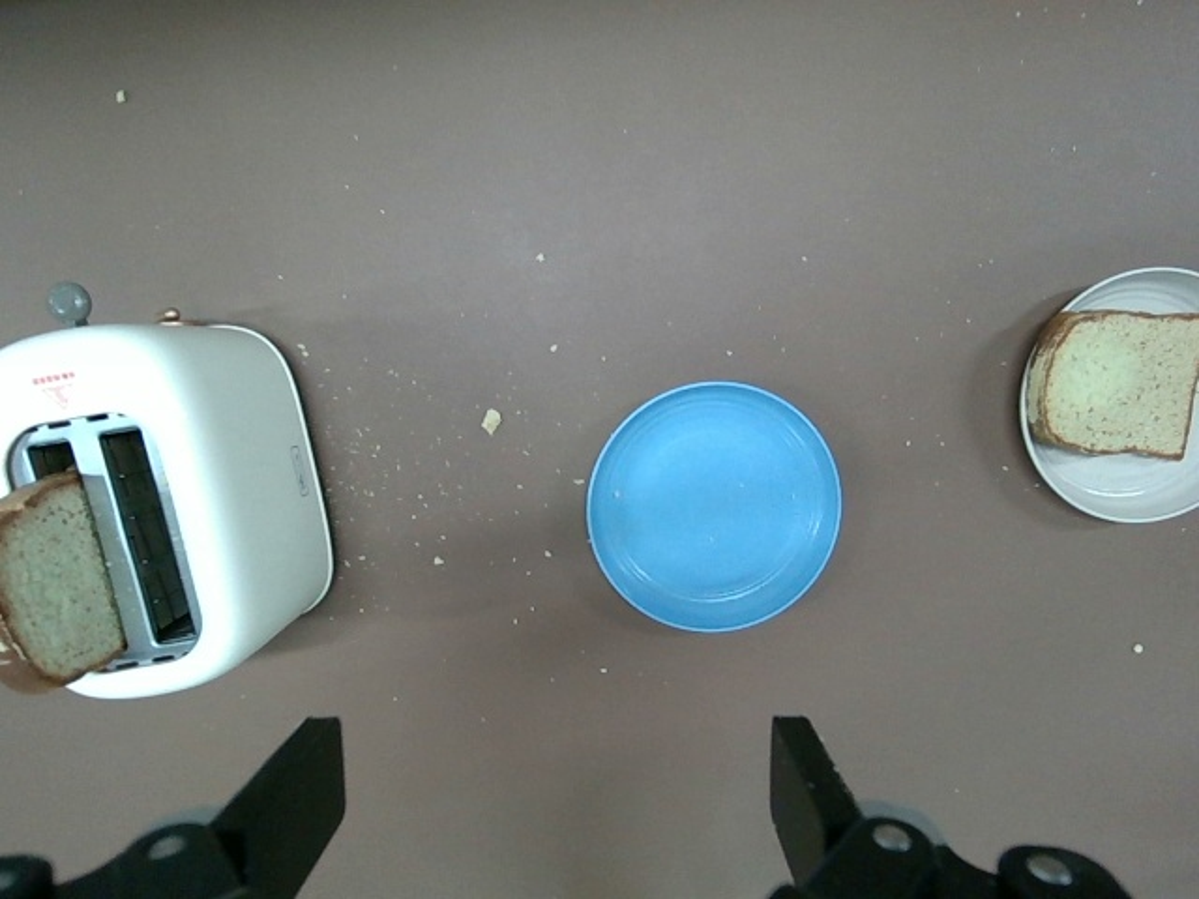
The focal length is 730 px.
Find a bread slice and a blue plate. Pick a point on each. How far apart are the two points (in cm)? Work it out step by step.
Bread slice: at (60, 604), depth ≈ 38.5 cm
Blue plate: at (712, 508), depth ≈ 58.2 cm
Offset in the image plane ≈ 37.9 cm
Depth offset = 58.2 − 38.5 = 19.7 cm
Straight-line distance = √(offset in the image plane² + depth offset²) = √(37.9² + 19.7²) = 42.7 cm
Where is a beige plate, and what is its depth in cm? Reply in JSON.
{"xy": [1124, 491], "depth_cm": 58.2}
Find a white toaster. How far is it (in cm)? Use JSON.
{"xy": [216, 487], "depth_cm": 42.5}
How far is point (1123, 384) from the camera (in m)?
0.548
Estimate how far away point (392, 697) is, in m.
0.602
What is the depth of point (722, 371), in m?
0.572
